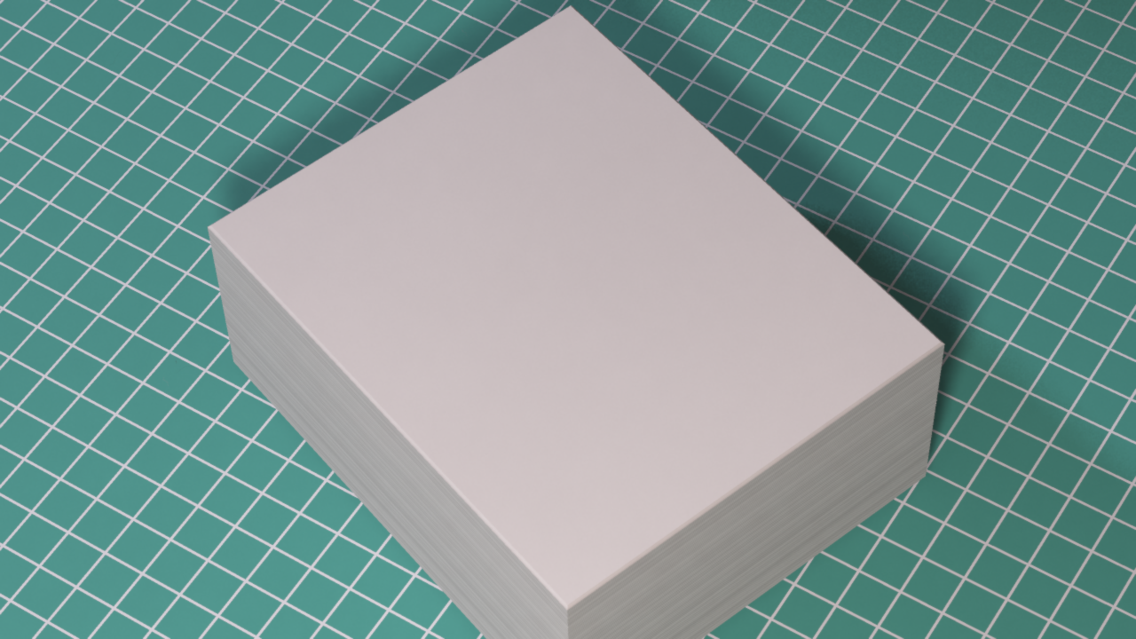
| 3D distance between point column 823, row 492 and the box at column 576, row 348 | 8.0 cm |
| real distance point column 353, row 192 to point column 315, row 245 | 2.1 cm |
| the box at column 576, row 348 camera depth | 79.1 cm |
